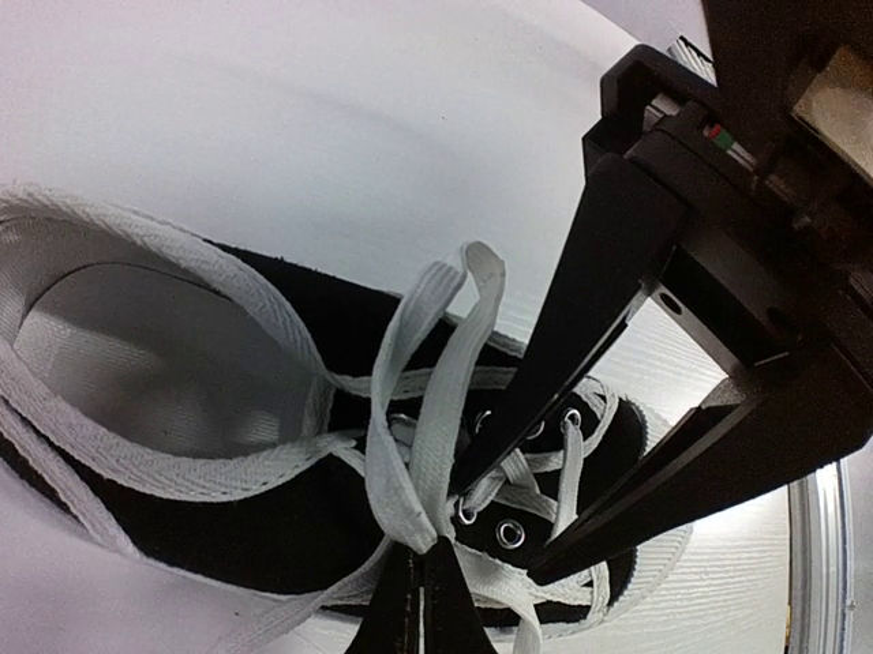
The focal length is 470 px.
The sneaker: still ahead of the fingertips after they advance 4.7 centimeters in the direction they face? No.
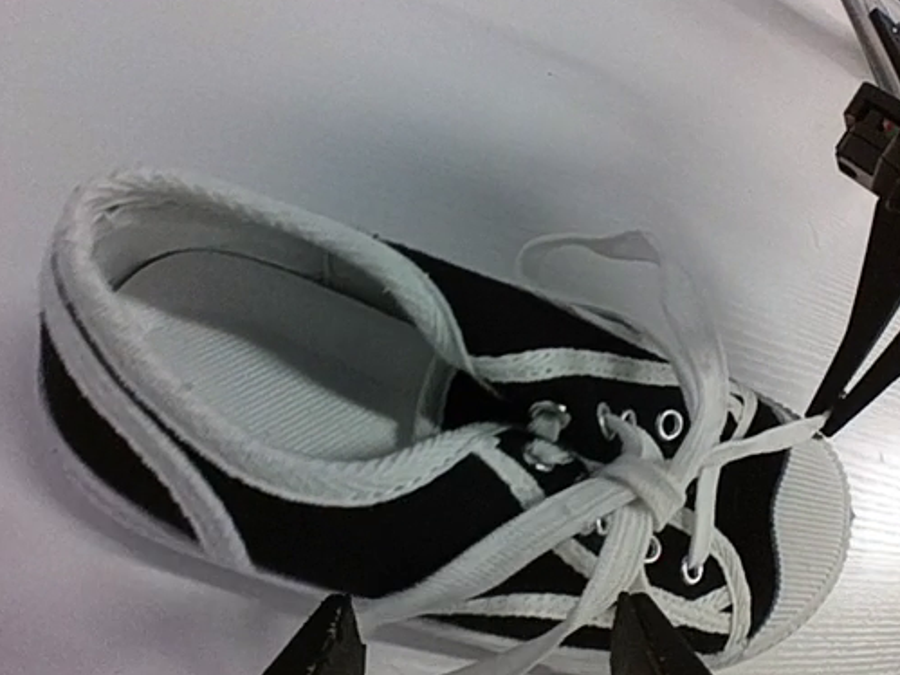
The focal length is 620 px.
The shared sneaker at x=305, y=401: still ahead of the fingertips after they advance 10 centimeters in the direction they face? No.
